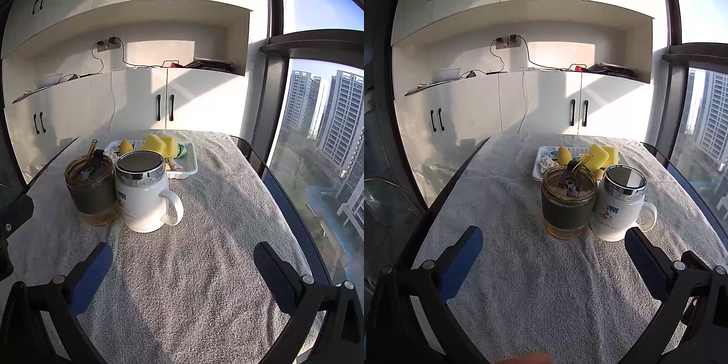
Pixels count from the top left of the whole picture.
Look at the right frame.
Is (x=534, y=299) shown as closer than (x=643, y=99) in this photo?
Yes

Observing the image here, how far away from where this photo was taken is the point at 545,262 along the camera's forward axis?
0.866 feet

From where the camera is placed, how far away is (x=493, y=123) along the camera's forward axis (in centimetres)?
80.7

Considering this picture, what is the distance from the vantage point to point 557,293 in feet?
0.712

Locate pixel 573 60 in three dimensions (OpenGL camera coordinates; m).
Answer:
(0.178, 0.811, -0.935)

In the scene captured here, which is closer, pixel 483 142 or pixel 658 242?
pixel 658 242

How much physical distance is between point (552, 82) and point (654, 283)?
0.802 metres

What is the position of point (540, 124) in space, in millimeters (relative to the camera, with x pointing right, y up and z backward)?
(-29, 278, -808)

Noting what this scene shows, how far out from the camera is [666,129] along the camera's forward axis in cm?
71.1

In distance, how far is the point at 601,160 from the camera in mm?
425

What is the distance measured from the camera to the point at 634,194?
0.770 ft

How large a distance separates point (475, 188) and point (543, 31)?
1095 millimetres

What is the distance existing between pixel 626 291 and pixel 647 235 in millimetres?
135

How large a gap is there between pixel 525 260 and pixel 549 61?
115.5 cm

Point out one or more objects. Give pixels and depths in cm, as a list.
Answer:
- chrome lid [625, 179]: 24.9 cm
- white rectangular plastic tray [538, 168]: 45.4 cm
- grey terry towel [540, 280]: 23.4 cm

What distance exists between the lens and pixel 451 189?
0.428 metres

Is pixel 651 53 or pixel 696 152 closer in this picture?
pixel 651 53

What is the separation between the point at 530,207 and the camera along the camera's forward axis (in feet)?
1.212
